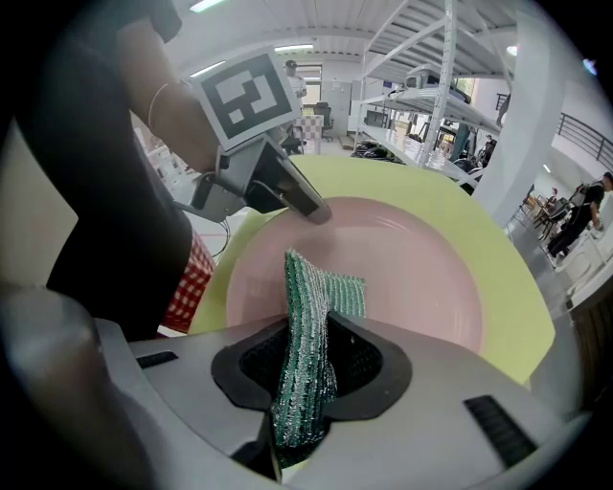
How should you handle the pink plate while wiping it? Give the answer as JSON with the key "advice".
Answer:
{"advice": "Keep the plate steady and wipe with light, even pressure so it doesn't slide or tip."}
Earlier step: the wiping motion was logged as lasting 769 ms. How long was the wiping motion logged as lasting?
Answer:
The wiping motion was logged as lasting 769 ms.
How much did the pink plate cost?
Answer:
I can't tell the plate's price from a photo.
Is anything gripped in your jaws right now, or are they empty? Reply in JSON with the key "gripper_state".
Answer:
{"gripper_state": "holding something"}
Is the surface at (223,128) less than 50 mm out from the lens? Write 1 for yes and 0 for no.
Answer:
0
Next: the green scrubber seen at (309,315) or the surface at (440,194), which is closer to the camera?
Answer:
the green scrubber seen at (309,315)
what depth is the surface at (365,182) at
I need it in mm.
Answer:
331 mm
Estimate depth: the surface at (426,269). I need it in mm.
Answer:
156 mm
